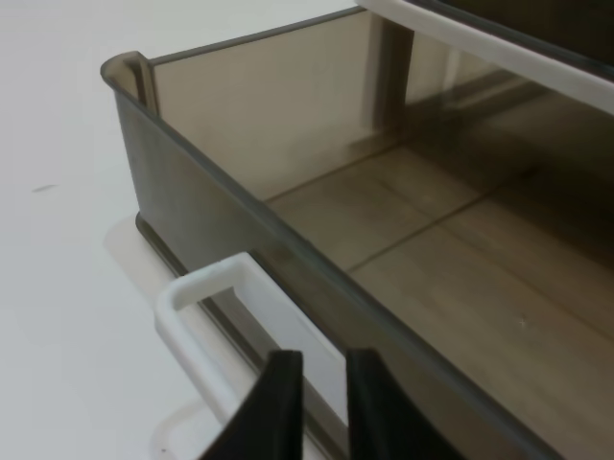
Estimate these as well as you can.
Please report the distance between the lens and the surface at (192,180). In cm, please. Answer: 22.7
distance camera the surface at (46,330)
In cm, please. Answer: 26.6
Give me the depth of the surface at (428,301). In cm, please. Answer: 28.7
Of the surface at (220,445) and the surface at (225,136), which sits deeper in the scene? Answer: surface at (225,136)
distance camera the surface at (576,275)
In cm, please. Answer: 30.4
